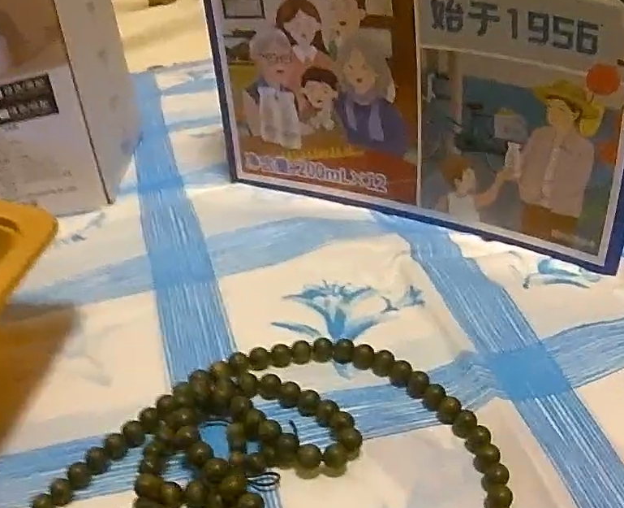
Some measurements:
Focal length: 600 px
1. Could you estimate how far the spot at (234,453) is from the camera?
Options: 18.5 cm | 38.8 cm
18.5 cm
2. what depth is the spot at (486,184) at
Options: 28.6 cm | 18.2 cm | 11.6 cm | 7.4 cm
28.6 cm
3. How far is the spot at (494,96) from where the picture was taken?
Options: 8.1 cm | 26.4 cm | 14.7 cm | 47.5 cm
26.4 cm
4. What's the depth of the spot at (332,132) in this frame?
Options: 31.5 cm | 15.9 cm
31.5 cm
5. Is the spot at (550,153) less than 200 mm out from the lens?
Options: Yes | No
No
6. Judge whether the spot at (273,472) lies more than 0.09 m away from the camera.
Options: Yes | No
Yes
